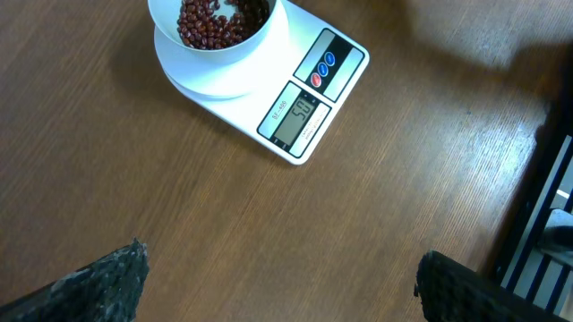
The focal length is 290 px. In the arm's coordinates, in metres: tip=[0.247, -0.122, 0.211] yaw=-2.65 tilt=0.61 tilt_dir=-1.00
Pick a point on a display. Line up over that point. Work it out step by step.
Display: at (297, 116)
Where the gripper would land: (296, 224)
Error right in the picture ≈ 0.001 m
Error up in the picture ≈ 0.115 m
Picture right, in the arm's axes = (cos(yaw), sin(yaw)) = (cos(-2.65), sin(-2.65)) = (-0.882, -0.472)
Picture up, in the arm's axes = (-sin(yaw), cos(yaw)) = (0.472, -0.882)
Move = error right × picture right + error up × picture up = 0.001 × (-0.882, -0.472) + 0.115 × (0.472, -0.882) = (0.053, -0.102) m
New position = tip + move = (0.247, -0.122) + (0.053, -0.102) = (0.300, -0.224) m
Length of the move = √(0.053² + (-0.102)²) = 0.115 m
Already lined up (within 0.02 m)? 0.115 ≥ 0.02, so no
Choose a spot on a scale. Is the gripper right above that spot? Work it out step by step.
Scale: at (275, 93)
Where the gripper would land: (296, 224)
Error right in the picture ≈ -0.023 m
Error up in the picture ≈ 0.139 m
Picture right, in the arm's axes = (cos(yaw), sin(yaw)) = (cos(-2.65), sin(-2.65)) = (-0.882, -0.472)
Picture up, in the arm's axes = (-sin(yaw), cos(yaw)) = (0.472, -0.882)
Move = error right × picture right + error up × picture up = -0.023 × (-0.882, -0.472) + 0.139 × (0.472, -0.882) = (0.086, -0.112) m
New position = tip + move = (0.247, -0.122) + (0.086, -0.112) = (0.333, -0.234) m
Length of the move = √(0.086² + (-0.112)²) = 0.141 m
Lined up (within 0.02 m)? 0.141 ≥ 0.02, so no
